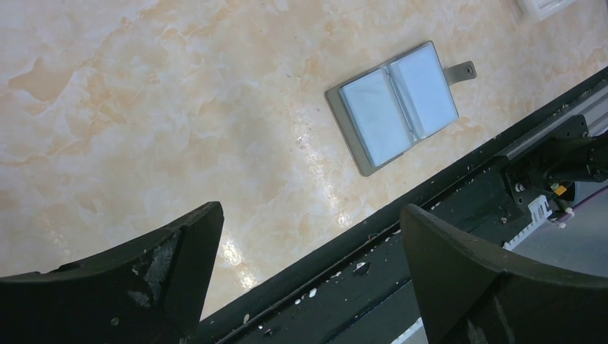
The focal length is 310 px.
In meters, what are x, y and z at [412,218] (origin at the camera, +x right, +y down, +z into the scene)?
(0.044, 0.020, 0.131)

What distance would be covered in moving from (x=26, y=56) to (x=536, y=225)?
63.0 cm

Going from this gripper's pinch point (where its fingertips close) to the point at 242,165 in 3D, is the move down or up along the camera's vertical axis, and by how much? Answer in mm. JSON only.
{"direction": "up", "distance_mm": 25}

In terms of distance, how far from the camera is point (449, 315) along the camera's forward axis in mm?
96

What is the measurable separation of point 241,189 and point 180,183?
5.5 cm

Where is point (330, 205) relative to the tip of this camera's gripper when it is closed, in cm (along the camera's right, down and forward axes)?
(2.3, 1.7, 18.8)

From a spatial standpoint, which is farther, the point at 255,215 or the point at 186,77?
the point at 255,215

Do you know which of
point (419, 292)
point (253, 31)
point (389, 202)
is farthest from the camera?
point (389, 202)

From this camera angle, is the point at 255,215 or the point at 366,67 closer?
the point at 255,215

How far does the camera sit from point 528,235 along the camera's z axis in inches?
17.95

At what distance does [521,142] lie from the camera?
449mm

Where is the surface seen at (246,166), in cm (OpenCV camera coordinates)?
(-6.1, -0.5, 30.2)

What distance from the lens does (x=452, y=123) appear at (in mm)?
399

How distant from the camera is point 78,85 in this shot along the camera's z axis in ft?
0.81

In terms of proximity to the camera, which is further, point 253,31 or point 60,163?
point 253,31

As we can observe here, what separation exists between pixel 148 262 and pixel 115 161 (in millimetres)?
216

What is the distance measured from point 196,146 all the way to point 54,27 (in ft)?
0.46

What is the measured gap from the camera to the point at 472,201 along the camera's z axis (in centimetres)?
41.4

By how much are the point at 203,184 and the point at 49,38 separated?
0.16m

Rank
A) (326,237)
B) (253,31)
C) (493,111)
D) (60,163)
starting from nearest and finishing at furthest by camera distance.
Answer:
1. (60,163)
2. (253,31)
3. (326,237)
4. (493,111)

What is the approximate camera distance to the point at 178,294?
102 mm

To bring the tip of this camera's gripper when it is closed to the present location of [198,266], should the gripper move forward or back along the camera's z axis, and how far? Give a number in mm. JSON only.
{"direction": "back", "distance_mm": 30}

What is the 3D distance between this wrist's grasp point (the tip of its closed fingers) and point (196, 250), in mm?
54

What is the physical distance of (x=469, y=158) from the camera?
419mm

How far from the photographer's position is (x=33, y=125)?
239 mm

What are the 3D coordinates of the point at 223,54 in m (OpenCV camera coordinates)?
(-0.081, -0.111, 0.290)

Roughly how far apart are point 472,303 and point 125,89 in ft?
0.95
